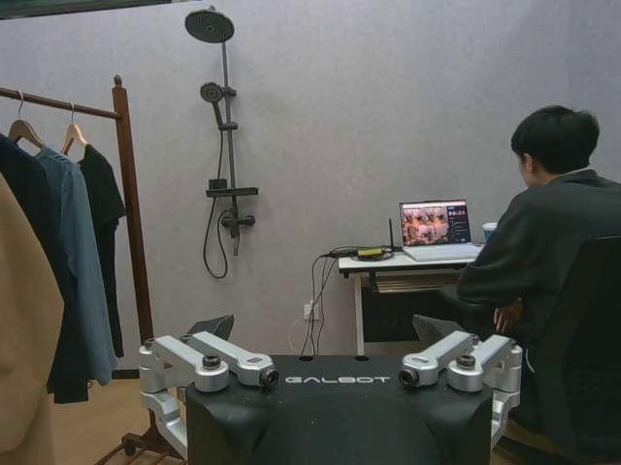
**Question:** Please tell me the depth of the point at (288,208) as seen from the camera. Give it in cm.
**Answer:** Approximately 211.0 centimeters.

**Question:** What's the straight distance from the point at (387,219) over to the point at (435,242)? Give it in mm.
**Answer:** Approximately 310 millimeters.

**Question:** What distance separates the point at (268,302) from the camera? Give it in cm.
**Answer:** Approximately 217.0 centimeters.

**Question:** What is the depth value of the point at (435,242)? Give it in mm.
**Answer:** Approximately 1855 millimeters.

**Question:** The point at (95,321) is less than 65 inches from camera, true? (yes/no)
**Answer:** Yes.

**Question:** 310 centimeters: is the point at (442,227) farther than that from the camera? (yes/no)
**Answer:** No.

